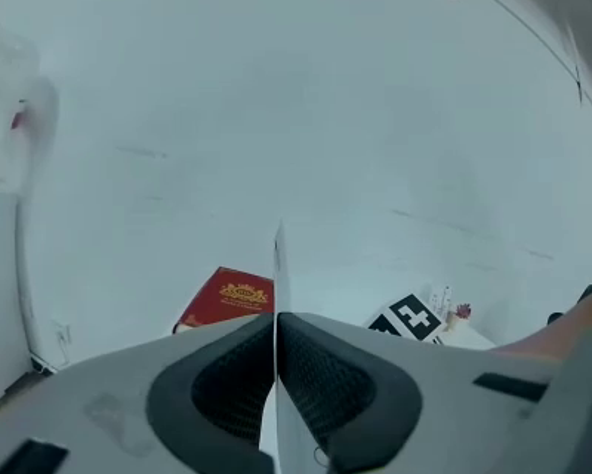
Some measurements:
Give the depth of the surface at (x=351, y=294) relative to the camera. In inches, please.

I'd say 24.8 inches.

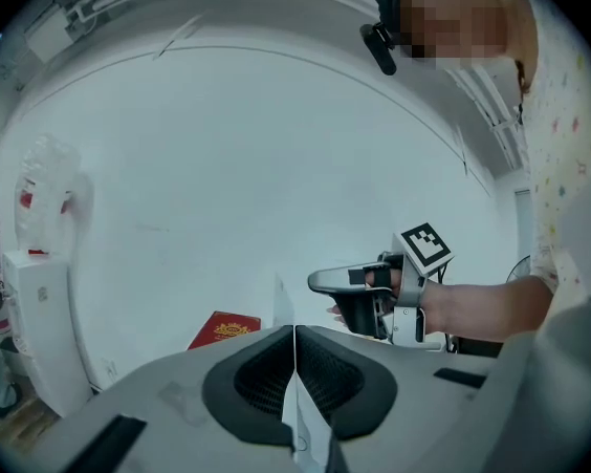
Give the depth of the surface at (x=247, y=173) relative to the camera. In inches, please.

I'd say 21.5 inches.

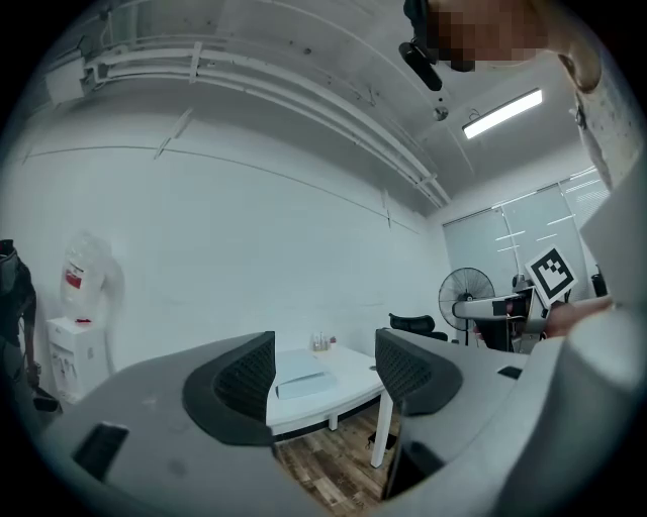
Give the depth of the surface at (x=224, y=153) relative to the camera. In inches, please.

I'd say 38.1 inches.

